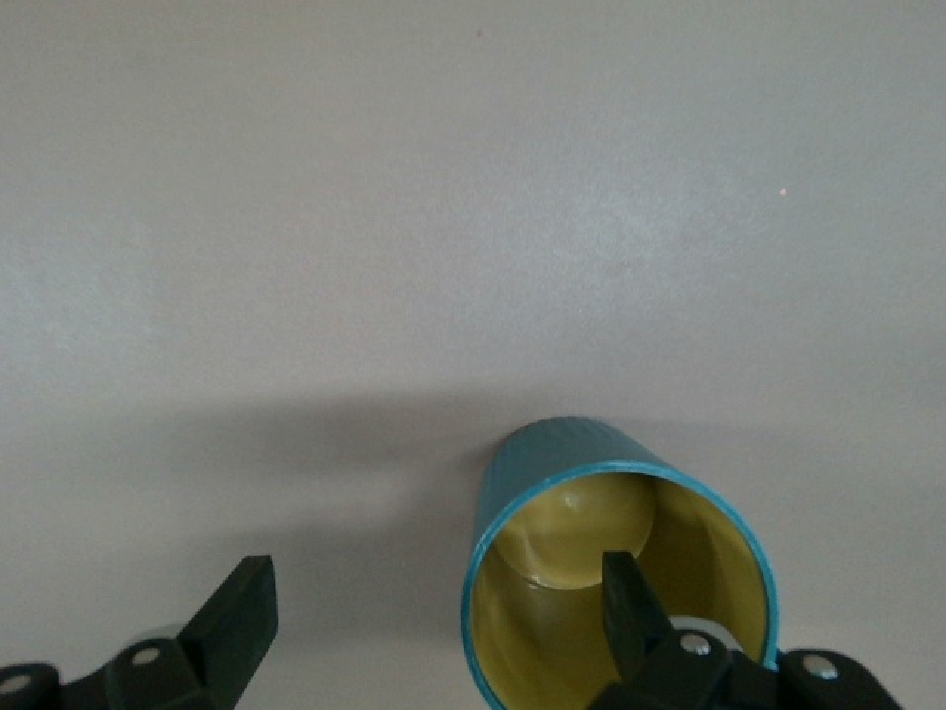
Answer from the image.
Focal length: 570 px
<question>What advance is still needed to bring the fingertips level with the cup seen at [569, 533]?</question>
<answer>Something like 2.6 inches.</answer>
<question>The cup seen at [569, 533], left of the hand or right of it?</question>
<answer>Right.</answer>
